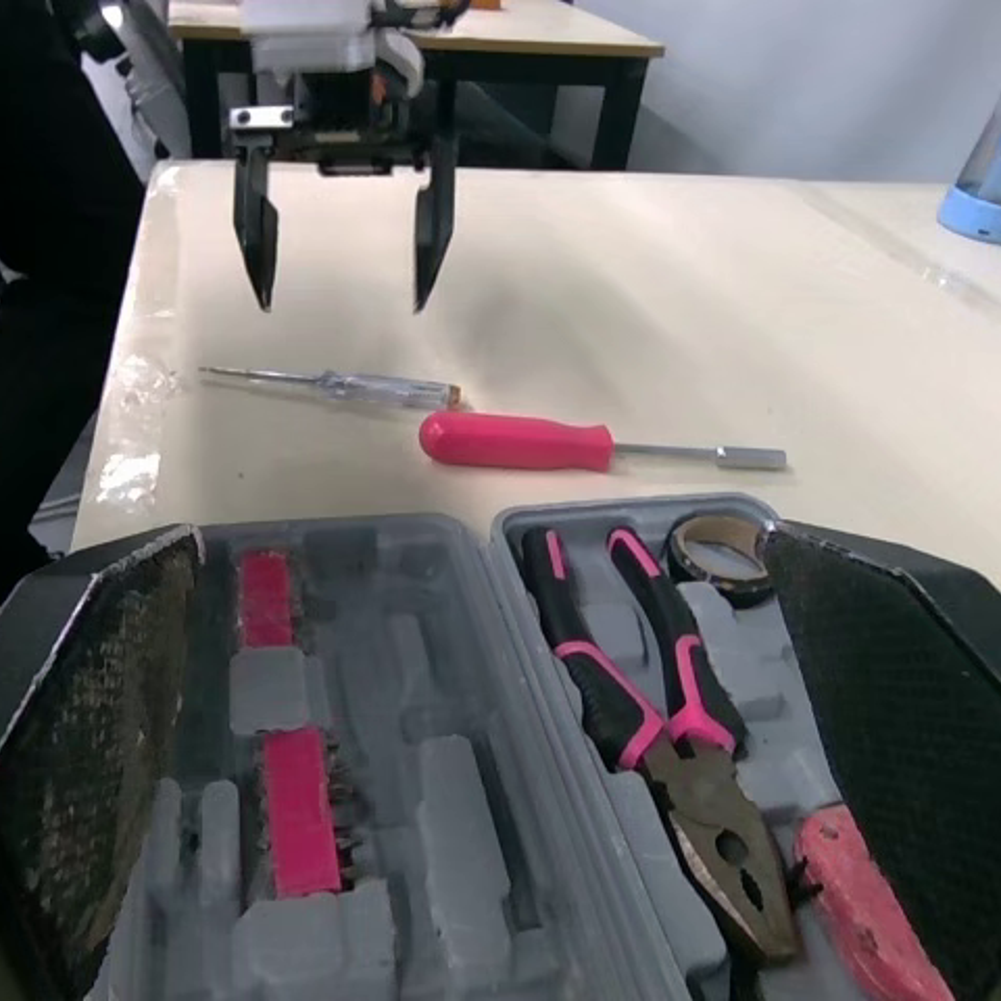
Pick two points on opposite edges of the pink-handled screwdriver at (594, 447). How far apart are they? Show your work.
True size ≈ 16.9 cm
Edges: (419, 435), (785, 461)
Apparent size = √((785 - 419)² + (461 - 435)²) = 367 px
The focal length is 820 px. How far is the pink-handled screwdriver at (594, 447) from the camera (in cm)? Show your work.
Depth = focal length · true size / apparent size = 820 · 16.9 / 367 = 37.8 cm
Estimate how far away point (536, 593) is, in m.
0.285
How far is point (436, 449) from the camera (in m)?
0.356
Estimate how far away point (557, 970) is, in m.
0.194
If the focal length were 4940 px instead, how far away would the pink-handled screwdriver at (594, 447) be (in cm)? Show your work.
Depth = focal length · true size / apparent size = 4940 · 16.9 / 367 = 227.5 cm
